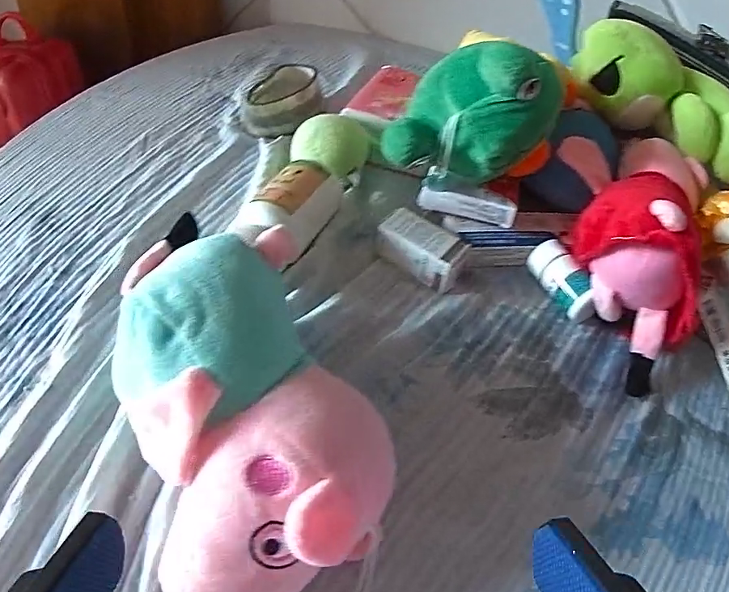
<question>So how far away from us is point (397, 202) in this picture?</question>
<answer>It's about 16.0in away.</answer>
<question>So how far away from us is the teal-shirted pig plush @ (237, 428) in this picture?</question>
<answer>It's about 7.7in away.</answer>
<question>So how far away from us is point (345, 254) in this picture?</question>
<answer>It's about 14.1in away.</answer>
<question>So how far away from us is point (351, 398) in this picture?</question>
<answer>It's about 8.7in away.</answer>
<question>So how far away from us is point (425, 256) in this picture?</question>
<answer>It's about 13.4in away.</answer>
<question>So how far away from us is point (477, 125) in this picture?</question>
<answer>It's about 12.3in away.</answer>
